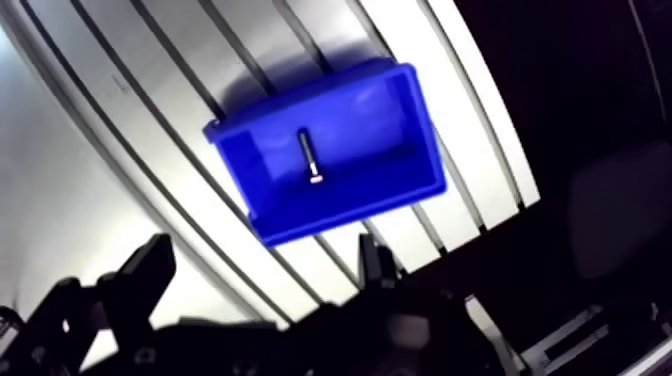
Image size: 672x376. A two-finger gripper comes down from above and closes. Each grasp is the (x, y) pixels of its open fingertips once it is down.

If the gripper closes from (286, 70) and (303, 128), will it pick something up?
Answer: Yes

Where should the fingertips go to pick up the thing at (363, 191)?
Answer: [[293, 153], [322, 139]]

